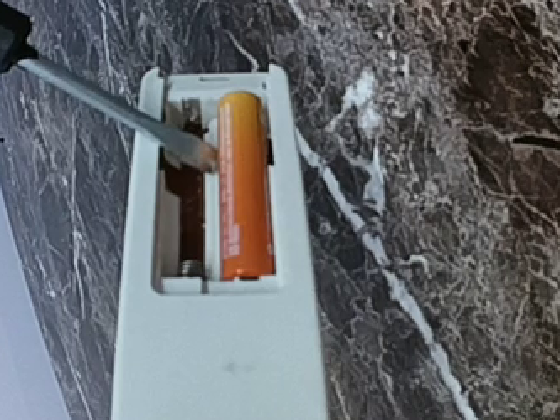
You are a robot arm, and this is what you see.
Prompt: What's the distance to the point at <507, 32> from the camera position?
[A] 23.7 cm
[B] 13.3 cm
[C] 4.2 cm
[D] 7.5 cm
Response: B

Prompt: camera to the point at <357, 56> distance pls
[A] 31.0 cm
[B] 17.3 cm
[C] 99.7 cm
[D] 55.5 cm
Response: B

Prompt: Need depth of the point at <251, 155> from the camera.
[A] 11.7 cm
[B] 7.9 cm
Response: A

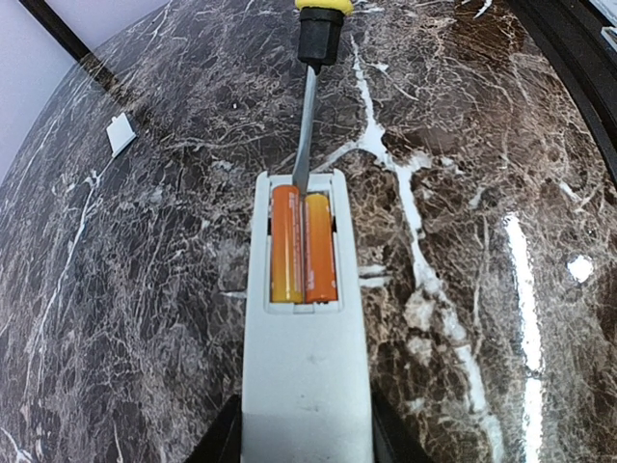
Prompt: What's the distance to the point at <346, 365> from the camera position?
[A] 8.5 cm
[B] 15.4 cm
[C] 28.1 cm
Response: A

Prompt: camera to the point at <141, 18> distance pls
[A] 20.7 cm
[B] 45.2 cm
[C] 30.6 cm
Response: B

Prompt: Need depth of the point at <335, 191> from the camera.
[A] 7.3 cm
[B] 20.1 cm
[C] 12.1 cm
Response: C

